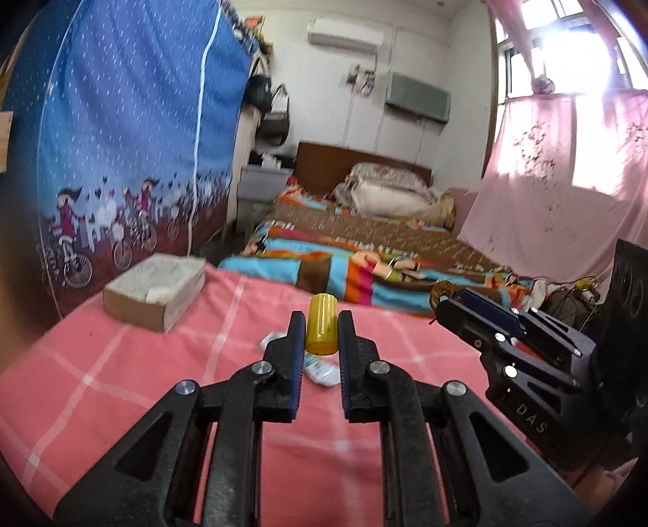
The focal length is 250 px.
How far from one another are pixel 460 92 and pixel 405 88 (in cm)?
59.9

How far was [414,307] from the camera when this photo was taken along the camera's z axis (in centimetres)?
60.8

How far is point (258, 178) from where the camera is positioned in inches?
78.63

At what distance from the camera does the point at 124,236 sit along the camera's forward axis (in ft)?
1.976

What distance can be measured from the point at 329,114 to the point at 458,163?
4.472 feet

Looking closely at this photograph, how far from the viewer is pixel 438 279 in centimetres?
71.9

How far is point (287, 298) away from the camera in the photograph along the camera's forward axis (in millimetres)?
324

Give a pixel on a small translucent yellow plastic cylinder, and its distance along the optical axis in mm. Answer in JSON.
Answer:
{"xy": [322, 329], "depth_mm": 109}

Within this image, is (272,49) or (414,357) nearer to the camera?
(414,357)

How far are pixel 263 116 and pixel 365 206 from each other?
1372mm

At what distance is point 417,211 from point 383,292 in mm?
1569

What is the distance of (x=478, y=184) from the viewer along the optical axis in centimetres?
163.8

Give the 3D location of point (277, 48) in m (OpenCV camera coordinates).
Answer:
(-0.453, -2.256, 1.933)

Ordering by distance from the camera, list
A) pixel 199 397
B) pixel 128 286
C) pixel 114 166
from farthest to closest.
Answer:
1. pixel 114 166
2. pixel 128 286
3. pixel 199 397

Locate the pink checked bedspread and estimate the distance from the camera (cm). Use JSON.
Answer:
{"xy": [122, 373], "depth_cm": 14.0}

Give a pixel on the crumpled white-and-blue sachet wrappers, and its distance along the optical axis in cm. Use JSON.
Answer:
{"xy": [322, 371], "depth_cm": 20.2}

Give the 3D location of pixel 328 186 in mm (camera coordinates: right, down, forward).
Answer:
(88, -687, 2315)

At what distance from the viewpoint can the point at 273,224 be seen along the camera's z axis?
3.478ft

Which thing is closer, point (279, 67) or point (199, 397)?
point (199, 397)

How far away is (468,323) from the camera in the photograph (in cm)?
12.3
